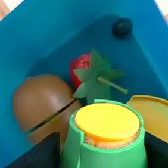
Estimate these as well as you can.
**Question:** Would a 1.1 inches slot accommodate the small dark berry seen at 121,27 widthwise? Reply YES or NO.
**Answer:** YES

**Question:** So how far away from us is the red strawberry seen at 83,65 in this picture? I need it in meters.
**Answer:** 0.134 meters

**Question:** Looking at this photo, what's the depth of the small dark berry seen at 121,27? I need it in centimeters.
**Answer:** 14.4 centimeters

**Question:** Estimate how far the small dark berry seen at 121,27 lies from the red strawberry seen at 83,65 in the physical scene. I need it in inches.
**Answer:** 1.7 inches

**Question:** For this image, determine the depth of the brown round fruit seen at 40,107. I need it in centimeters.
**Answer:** 13.4 centimeters

